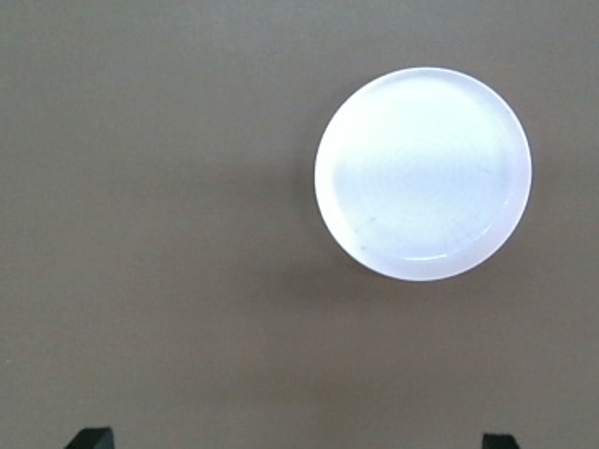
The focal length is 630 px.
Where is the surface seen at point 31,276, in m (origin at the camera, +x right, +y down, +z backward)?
(-0.247, 0.049, -0.597)

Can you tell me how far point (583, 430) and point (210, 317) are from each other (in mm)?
380

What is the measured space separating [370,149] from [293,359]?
0.213m

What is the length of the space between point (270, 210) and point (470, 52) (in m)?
0.220

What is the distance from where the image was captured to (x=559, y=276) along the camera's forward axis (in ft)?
1.829

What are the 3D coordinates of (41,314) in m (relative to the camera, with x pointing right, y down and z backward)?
(-0.242, 0.084, -0.605)

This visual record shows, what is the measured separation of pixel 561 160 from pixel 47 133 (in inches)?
17.72

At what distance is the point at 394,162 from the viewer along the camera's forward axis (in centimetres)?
53.9

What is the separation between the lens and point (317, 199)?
21.92 inches

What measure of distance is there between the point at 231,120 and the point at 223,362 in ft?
0.754

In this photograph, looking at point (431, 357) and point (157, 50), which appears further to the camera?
point (431, 357)

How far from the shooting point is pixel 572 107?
0.520 m

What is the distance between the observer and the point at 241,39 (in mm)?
528

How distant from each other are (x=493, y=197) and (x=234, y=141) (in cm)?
23.2

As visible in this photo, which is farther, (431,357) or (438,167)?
(431,357)

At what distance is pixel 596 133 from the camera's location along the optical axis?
0.523 meters

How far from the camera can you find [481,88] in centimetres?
50.8

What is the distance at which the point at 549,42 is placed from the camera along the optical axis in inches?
19.99

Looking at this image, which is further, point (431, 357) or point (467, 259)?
point (431, 357)

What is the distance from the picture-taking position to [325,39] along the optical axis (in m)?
0.522

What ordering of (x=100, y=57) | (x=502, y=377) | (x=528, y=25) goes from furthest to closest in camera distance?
(x=502, y=377) > (x=100, y=57) > (x=528, y=25)

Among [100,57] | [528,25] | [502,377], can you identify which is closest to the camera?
[528,25]

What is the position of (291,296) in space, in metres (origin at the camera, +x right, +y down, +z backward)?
(-0.006, 0.067, -0.583)
